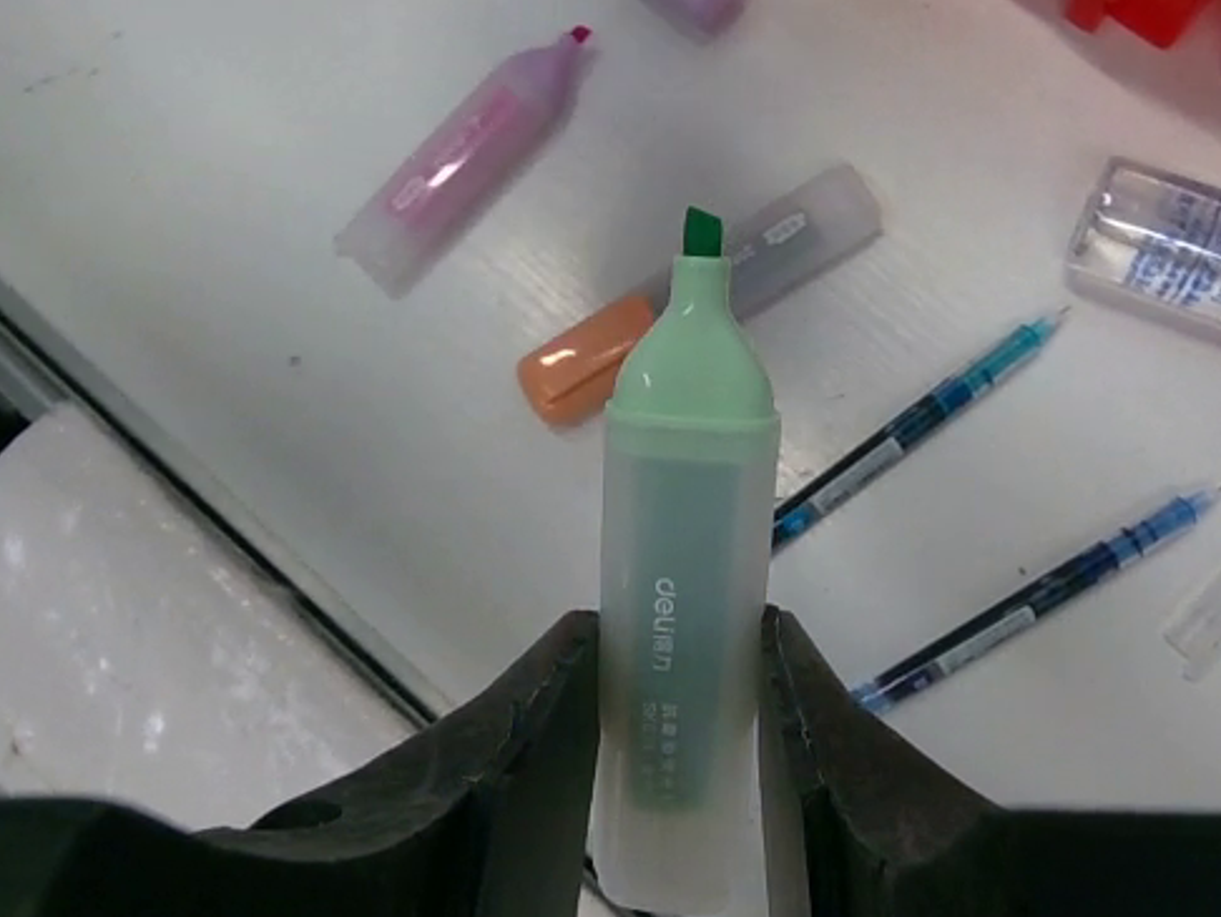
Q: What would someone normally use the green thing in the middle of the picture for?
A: highlighting text
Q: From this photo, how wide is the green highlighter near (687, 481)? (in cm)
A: 2 cm
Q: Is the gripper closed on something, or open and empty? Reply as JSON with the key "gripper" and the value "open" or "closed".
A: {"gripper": "closed"}
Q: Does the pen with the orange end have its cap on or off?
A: cap on
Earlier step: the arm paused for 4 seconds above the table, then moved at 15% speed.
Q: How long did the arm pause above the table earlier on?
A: The arm paused for 4 seconds.
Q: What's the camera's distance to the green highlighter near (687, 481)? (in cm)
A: 13 cm
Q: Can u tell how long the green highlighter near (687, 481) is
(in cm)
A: 10 cm
